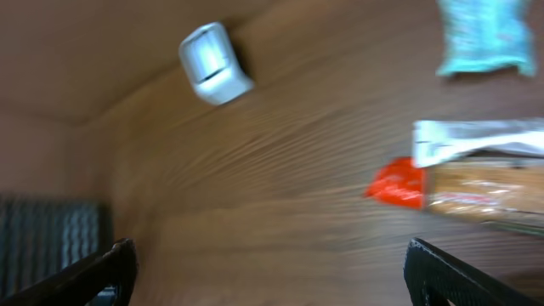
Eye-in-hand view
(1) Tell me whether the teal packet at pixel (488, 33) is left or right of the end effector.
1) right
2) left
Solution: 1) right
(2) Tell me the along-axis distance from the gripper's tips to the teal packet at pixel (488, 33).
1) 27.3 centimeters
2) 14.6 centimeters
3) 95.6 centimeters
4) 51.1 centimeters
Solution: 1) 27.3 centimeters
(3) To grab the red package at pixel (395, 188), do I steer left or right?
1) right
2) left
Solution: 1) right
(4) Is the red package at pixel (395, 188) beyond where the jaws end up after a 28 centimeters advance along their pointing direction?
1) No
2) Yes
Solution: 1) No
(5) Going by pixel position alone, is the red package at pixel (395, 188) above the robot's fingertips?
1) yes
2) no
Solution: 1) yes
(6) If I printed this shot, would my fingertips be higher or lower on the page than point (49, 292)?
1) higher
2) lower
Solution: 1) higher
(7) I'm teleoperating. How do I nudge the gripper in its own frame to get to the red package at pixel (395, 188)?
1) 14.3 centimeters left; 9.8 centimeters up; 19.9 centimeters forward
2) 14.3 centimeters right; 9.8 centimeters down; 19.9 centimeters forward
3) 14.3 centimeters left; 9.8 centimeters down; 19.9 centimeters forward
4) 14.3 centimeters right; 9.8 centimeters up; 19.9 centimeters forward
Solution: 2) 14.3 centimeters right; 9.8 centimeters down; 19.9 centimeters forward
